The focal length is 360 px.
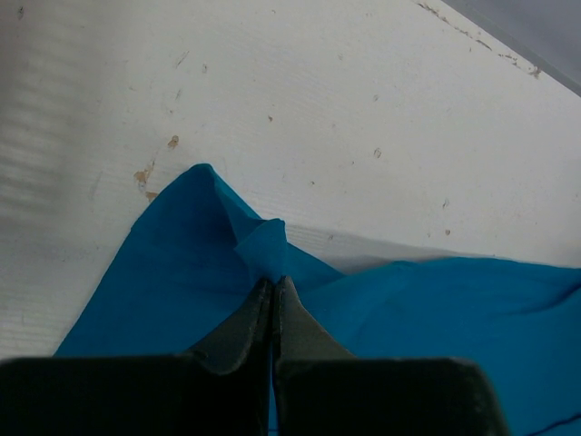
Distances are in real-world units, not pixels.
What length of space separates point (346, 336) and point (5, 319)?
226mm

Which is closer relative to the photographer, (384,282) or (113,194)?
(113,194)

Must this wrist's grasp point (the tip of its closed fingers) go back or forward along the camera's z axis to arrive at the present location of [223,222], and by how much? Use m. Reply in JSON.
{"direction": "forward", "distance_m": 0.094}

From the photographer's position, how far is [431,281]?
0.324 metres

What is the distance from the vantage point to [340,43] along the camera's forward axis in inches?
11.01

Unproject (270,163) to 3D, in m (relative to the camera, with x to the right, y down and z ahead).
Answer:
(-0.019, -0.041, 0.258)

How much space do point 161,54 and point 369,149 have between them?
6.65 inches

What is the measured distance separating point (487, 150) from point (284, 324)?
1.124ft

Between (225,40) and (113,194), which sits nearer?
(113,194)

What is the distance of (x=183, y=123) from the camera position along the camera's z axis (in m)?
0.231

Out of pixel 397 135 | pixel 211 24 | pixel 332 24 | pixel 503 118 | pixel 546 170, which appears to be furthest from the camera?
pixel 546 170

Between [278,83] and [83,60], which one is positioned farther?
[278,83]

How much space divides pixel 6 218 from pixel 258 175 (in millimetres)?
149

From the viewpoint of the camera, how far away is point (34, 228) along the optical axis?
0.198m

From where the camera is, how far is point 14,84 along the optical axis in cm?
19.3

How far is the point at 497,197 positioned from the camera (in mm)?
364

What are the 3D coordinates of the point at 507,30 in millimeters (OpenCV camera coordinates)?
(218, -196, 361)

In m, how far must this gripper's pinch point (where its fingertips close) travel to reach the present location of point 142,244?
0.116

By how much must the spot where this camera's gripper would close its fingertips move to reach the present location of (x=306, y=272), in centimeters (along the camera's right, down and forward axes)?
(1.6, 1.5, 11.9)

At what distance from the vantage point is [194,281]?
237 millimetres

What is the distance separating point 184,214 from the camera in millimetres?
232

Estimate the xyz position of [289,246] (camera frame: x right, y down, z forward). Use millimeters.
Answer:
(-5, 19, 261)

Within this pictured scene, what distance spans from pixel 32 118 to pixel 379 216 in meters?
0.248

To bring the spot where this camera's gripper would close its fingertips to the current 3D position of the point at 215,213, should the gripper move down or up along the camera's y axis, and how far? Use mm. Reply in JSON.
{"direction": "up", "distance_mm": 30}

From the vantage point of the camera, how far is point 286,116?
0.262m

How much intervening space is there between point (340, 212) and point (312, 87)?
0.324 feet

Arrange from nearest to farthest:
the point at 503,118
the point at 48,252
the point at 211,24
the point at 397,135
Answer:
the point at 48,252, the point at 211,24, the point at 397,135, the point at 503,118
